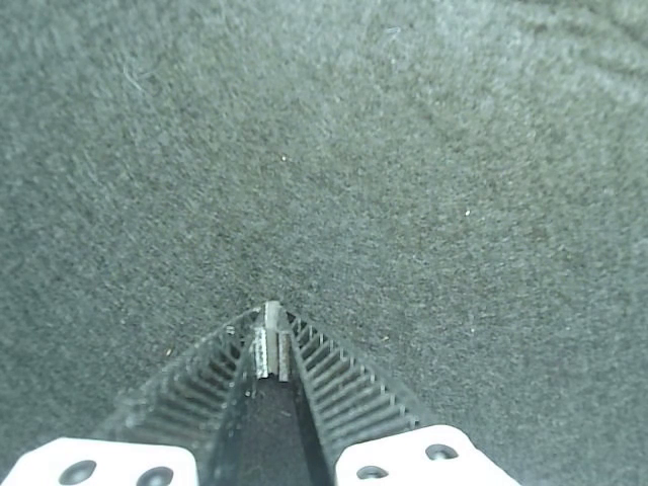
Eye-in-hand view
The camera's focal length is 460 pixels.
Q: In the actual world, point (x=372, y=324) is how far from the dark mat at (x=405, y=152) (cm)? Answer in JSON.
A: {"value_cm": 5.5}
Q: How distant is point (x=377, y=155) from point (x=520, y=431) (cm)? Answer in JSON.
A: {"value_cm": 9.9}
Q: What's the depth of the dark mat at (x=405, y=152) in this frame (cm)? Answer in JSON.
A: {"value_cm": 14.4}
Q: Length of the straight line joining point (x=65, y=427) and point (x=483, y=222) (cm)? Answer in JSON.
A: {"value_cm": 15.0}
